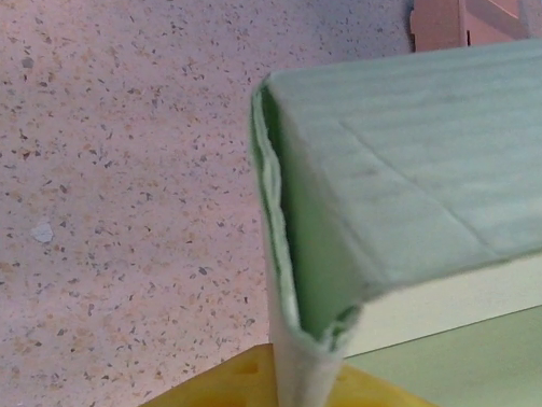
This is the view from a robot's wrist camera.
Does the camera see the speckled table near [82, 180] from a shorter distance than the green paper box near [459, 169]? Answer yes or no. No
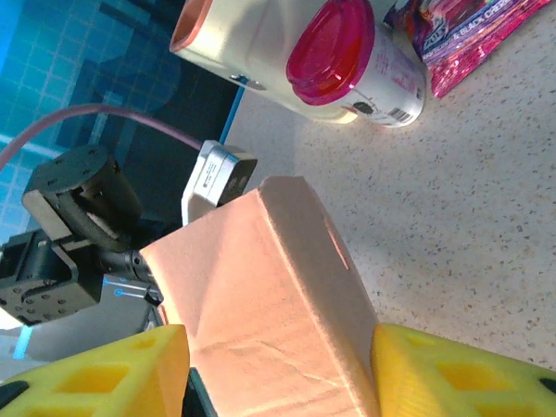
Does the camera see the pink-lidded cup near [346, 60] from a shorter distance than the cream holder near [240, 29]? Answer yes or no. Yes
